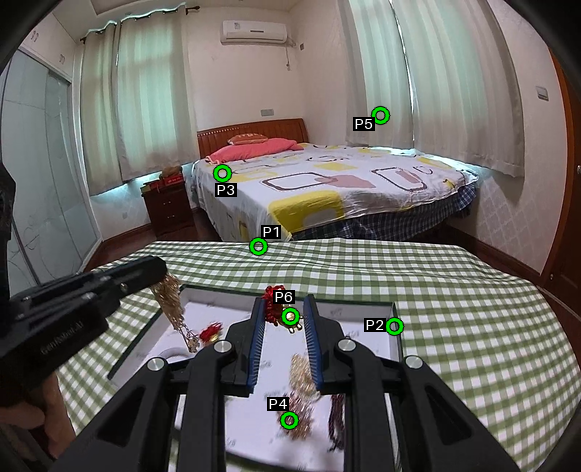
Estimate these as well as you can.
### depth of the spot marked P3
4.0 feet

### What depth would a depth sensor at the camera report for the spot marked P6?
0.4 feet

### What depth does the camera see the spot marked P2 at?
0.8 feet

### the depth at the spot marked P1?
1.7 feet

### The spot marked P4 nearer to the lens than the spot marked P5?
Yes

